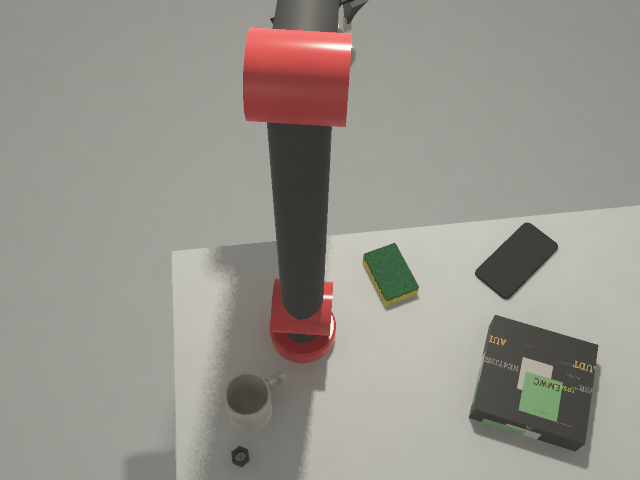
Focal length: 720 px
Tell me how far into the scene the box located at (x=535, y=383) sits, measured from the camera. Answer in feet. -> ~4 feet
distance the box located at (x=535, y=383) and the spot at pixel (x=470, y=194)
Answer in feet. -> ~4 feet
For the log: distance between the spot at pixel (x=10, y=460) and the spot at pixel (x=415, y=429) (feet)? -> ~4 feet
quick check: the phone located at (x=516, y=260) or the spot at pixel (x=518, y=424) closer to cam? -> the spot at pixel (x=518, y=424)
